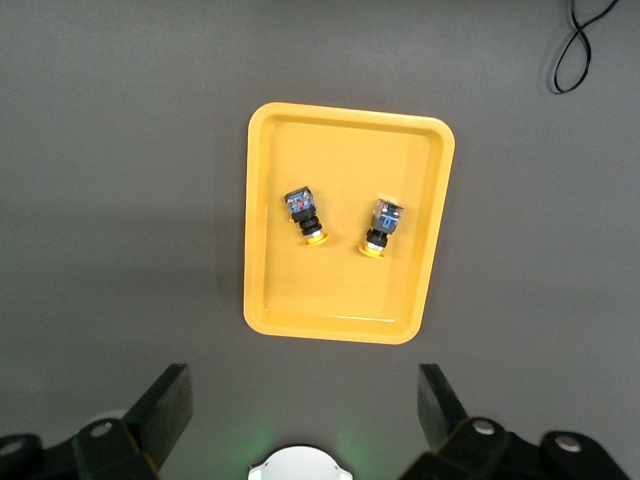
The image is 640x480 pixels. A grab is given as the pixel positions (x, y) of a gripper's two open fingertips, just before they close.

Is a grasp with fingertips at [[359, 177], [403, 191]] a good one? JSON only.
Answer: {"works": false, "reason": "misses"}

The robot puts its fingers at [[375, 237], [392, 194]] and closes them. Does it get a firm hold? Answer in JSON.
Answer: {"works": false, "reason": "finger_hits_object"}

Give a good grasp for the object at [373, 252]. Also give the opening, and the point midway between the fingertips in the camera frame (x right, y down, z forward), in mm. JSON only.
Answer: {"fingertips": [[350, 234], [410, 217]], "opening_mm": 87, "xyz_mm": [81, -22, 549]}

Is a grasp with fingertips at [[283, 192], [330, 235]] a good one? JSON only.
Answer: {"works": true}

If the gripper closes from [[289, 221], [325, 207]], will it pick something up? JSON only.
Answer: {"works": true}

